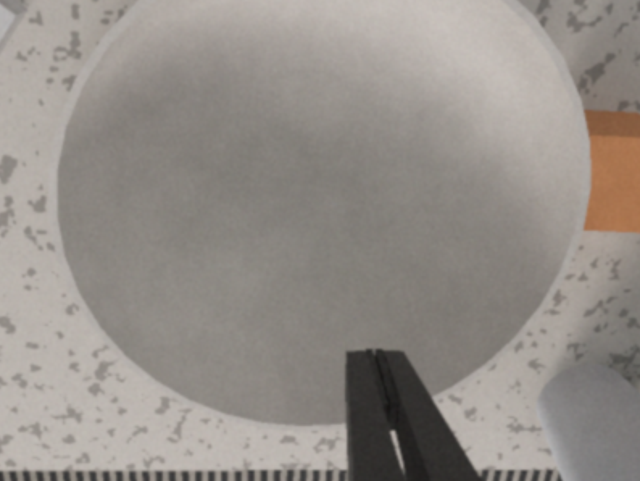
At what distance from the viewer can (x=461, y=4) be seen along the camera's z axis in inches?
9.57

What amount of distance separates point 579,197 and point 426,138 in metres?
0.078

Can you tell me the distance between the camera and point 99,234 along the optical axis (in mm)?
266

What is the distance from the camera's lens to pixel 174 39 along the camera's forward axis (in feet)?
0.838

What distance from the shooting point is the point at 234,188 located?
0.314 meters

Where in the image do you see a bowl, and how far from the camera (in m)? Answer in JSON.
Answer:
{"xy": [318, 175], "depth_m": 0.316}

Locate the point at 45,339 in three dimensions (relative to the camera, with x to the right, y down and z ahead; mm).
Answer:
(-142, 51, 344)

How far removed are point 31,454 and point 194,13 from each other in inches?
10.56

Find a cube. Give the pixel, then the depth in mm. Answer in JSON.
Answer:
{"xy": [631, 171], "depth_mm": 290}

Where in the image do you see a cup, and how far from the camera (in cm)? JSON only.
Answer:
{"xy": [635, 464], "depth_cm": 31.1}

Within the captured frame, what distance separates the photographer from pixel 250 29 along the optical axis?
10.75 inches

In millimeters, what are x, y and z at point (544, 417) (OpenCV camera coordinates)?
(119, 94, 379)

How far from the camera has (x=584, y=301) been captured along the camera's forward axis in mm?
365

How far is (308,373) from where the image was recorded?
30.6 centimetres

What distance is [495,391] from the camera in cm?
38.6
